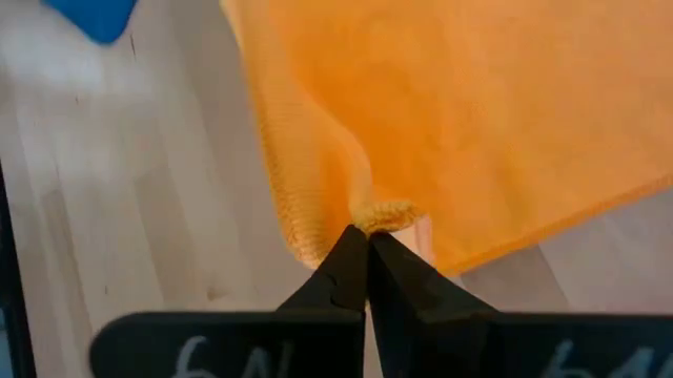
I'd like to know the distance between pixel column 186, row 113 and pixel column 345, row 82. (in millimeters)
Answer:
Around 154 mm.
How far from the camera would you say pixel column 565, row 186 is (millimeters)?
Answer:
Around 189 mm.
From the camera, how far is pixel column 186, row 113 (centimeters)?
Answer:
Around 30.1 cm.
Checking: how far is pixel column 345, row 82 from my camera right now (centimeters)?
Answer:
Around 23.4 cm.
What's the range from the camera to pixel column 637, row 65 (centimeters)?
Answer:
Around 18.1 cm.
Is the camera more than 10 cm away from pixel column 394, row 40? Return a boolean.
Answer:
True
